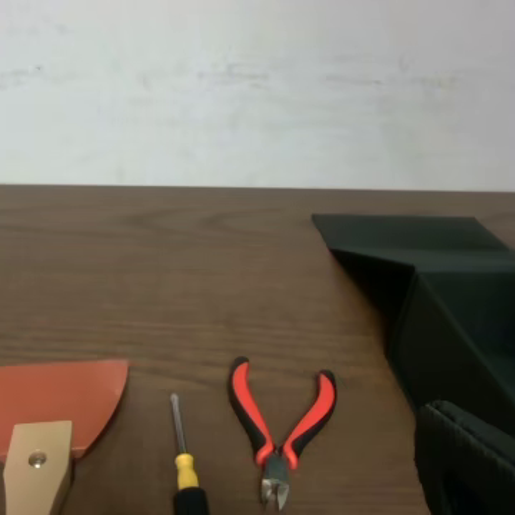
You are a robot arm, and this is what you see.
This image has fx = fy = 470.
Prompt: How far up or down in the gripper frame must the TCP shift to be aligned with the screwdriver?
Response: In the end effector frame, the vertical misalignment between the approach axis and the screwdriver is 14.9 cm down.

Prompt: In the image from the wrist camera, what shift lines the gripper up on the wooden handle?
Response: For the TCP to aim directly at the wooden handle, the required in-plane correction is 8.6 cm to the left and 14.3 cm down.

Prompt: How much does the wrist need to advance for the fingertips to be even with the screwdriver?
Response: In the pointing direction, the distance still to close between the jaws and the screwdriver is 10.6 cm.

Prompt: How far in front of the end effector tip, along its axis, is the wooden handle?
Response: The wooden handle lies ahead of the gripper tips, along the gripper axis, by 11.0 cm.

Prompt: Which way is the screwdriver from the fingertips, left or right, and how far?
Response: The side-to-side move that centers the gripper on the screwdriver is 0.3 cm to the left.

